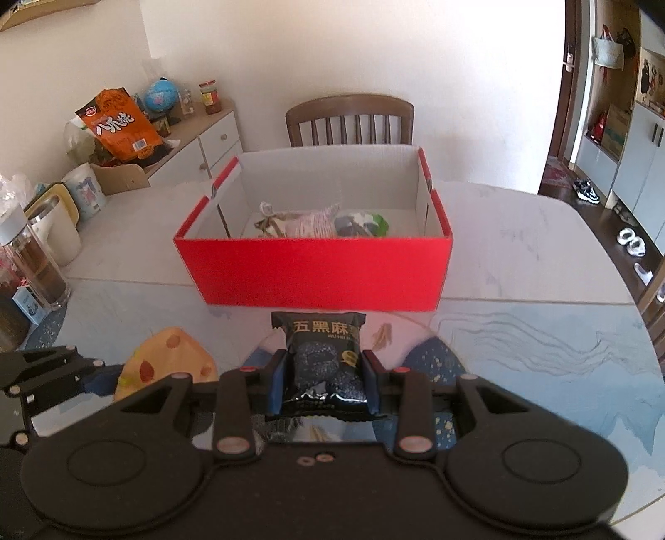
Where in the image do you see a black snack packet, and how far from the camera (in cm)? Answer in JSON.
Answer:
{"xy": [322, 362], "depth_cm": 12.3}

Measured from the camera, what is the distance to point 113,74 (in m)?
0.729

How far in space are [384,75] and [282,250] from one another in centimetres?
96.0

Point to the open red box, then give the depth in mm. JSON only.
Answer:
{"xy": [316, 270], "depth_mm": 297}

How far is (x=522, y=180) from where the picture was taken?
1063mm

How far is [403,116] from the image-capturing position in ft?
3.067

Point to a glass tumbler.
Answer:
(35, 266)

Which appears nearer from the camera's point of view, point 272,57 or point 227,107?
point 272,57

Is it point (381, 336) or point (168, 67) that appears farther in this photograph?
point (168, 67)

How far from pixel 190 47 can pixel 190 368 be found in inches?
50.55

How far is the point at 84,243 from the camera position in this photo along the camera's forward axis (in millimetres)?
530

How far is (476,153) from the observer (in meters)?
1.038

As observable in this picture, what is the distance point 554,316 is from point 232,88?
48.74 inches

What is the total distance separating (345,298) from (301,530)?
0.293 metres

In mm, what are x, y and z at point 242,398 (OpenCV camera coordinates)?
(-22, 30, 75)

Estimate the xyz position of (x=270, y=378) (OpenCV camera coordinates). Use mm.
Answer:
(-18, 31, 99)

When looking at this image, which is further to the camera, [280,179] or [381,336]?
[280,179]

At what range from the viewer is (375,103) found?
0.927m

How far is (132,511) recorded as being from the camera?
0.033 meters

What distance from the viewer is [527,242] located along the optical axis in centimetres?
39.5
